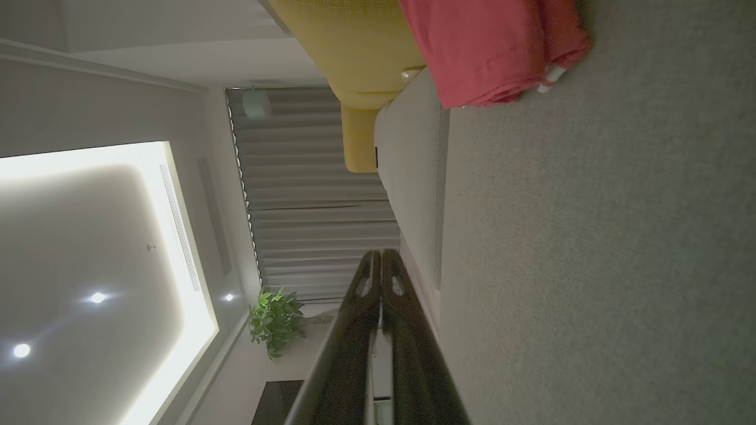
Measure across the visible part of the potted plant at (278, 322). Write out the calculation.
True size ≈ 66.2 cm
Edges: (258, 297), (291, 338)
Apparent size = √((291 - 258)² + (338 - 297)²) = 53 px
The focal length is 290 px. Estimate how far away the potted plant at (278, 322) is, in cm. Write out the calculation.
Distance = focal length × true size / apparent size = 290 × 66.2 / 53 = 362.2 cm
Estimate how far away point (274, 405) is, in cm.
271.3
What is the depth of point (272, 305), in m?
3.614
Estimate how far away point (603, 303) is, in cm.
13.9
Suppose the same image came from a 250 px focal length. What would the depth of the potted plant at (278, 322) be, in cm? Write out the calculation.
Distance = focal length × true size / apparent size = 250 × 66.2 / 53 = 312.3 cm
